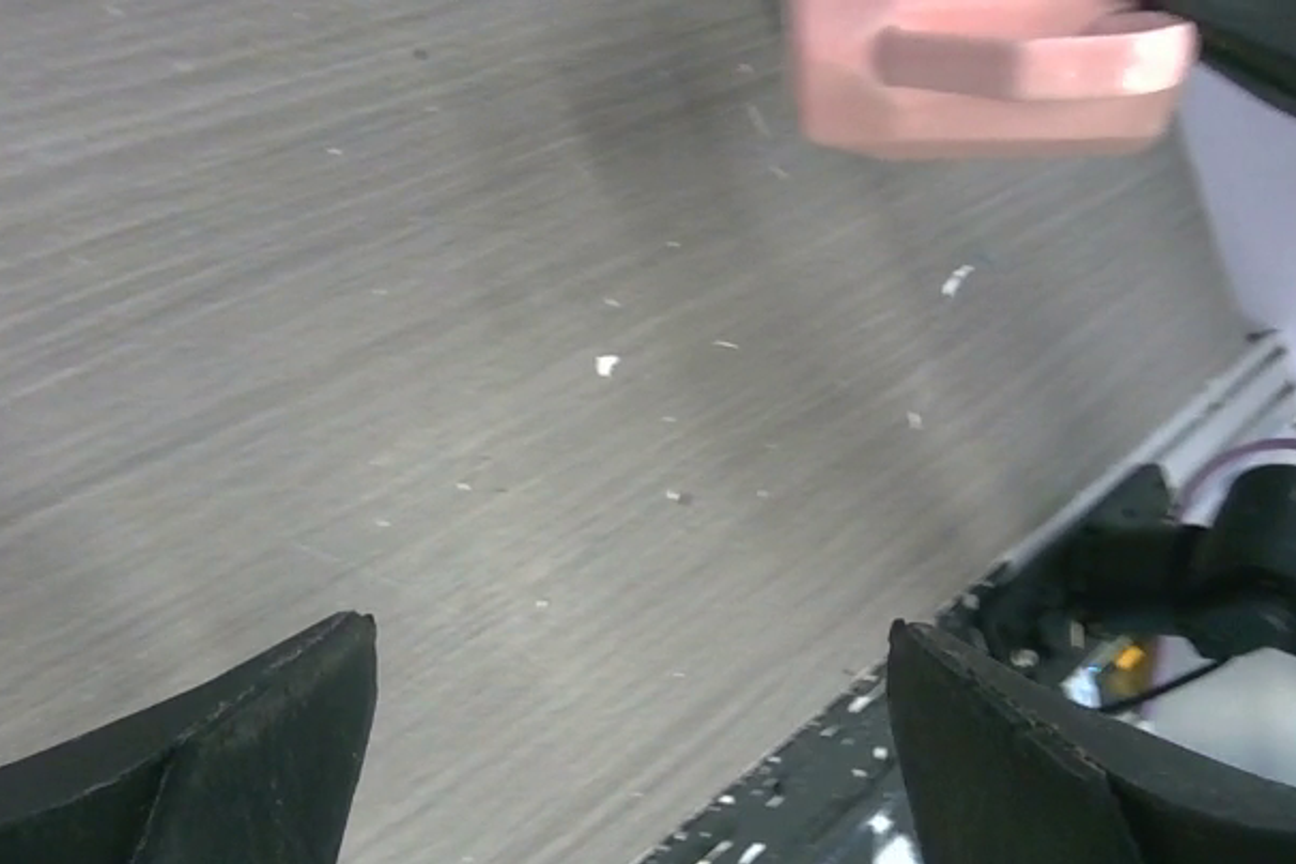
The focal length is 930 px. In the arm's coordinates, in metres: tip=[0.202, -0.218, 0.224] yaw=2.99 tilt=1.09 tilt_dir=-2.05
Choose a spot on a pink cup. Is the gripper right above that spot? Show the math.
Pink cup: pixel (935, 80)
Spot straight below the gripper: (331, 633)
Error right in the image ≈ 0.117 m
Error up in the image ≈ 0.151 m
Image right, in the arm's axes = (cos(yaw), sin(yaw)) = (cos(2.99), sin(2.99)) = (-0.989, 0.151)
Image up, in the arm's axes = (-sin(yaw), cos(yaw)) = (-0.151, -0.989)
Move = error right × image right + error up × image up = 0.117 × (-0.989, 0.151) + 0.151 × (-0.151, -0.989) = (-0.139, -0.132) m
Target = tip + move = (0.202, -0.218) + (-0.139, -0.132) = (0.063, -0.350) m
Distance to move = √((-0.139)² + (-0.132)²) = 0.192 m
Lined up (within 0.02 m)? 0.192 ≥ 0.02, so no
